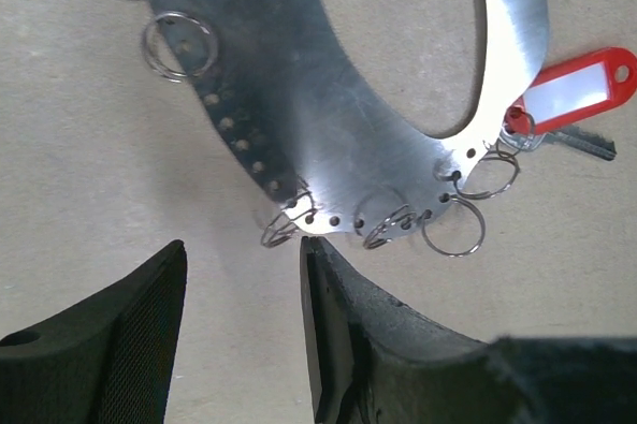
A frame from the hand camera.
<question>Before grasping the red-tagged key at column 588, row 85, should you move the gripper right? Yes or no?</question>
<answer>Yes.</answer>
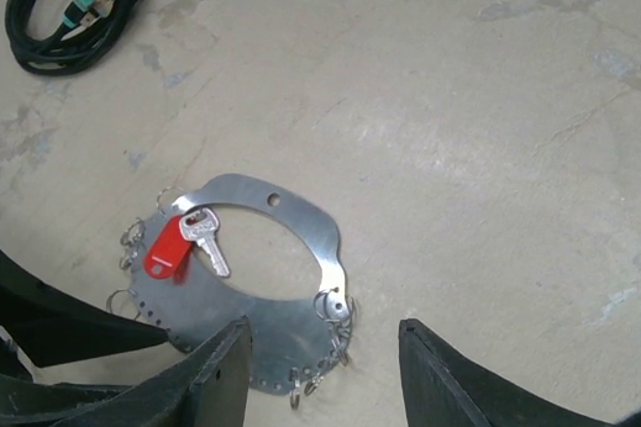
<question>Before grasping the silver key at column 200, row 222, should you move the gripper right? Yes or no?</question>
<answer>No.</answer>
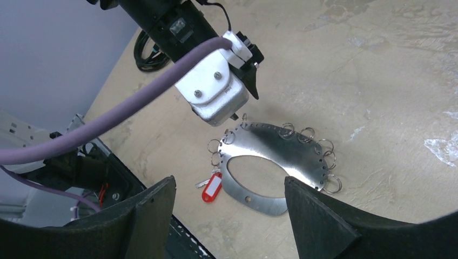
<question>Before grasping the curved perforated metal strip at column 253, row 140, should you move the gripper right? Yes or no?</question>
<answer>Yes.</answer>
